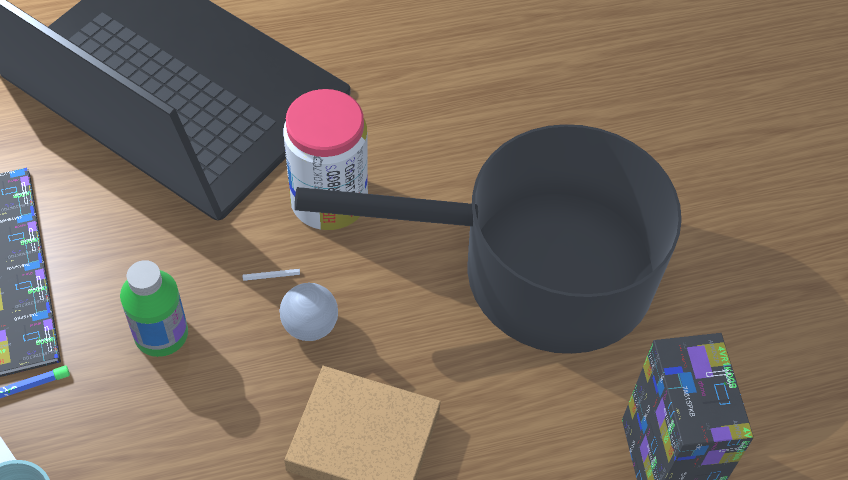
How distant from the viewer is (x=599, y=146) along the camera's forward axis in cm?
123.1

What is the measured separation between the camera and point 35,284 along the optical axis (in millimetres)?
1215

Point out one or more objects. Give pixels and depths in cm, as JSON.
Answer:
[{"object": "laptop", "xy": [182, 67], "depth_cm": 137.4}, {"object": "bottle", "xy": [153, 309], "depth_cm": 112.1}]

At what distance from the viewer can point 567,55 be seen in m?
1.420

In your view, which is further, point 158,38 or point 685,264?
point 158,38

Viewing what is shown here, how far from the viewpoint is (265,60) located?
1.385 m

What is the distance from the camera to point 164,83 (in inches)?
53.57

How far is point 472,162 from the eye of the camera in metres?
1.330

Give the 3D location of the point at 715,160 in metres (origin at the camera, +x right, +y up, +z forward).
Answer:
(0.321, 0.088, 1.343)

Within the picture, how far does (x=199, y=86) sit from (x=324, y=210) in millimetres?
313

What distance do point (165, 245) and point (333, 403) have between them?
0.264 metres

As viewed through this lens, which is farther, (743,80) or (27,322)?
(743,80)

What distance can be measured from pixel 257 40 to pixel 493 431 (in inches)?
21.38

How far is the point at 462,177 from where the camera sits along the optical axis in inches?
51.90

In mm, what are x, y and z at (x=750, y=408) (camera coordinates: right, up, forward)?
(315, -163, 1178)

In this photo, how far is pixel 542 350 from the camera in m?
1.205

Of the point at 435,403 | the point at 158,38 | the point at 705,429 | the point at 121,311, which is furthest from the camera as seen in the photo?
the point at 158,38

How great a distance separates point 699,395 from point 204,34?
72.2 cm
